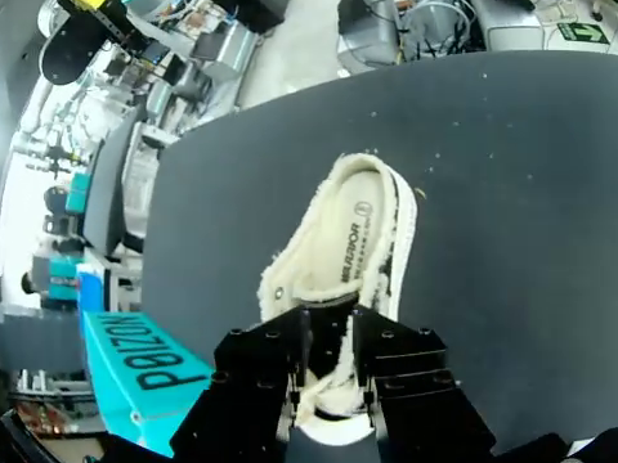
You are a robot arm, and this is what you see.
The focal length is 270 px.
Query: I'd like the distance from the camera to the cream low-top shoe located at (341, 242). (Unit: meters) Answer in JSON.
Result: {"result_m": 0.209}
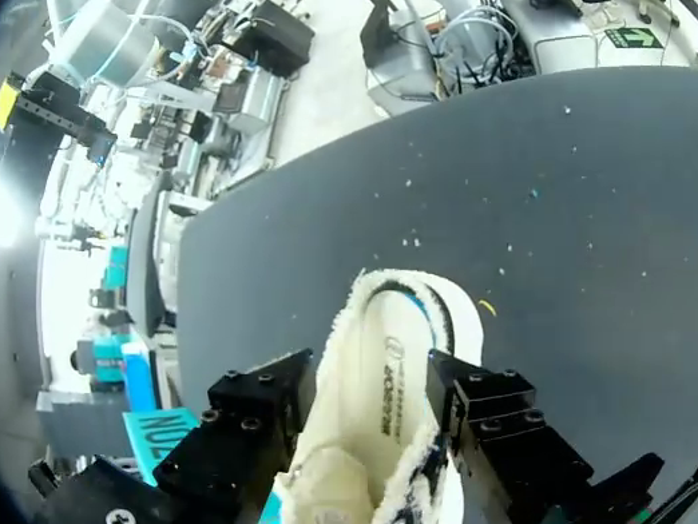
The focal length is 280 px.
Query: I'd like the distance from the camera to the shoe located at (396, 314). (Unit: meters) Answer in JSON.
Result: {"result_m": 0.144}
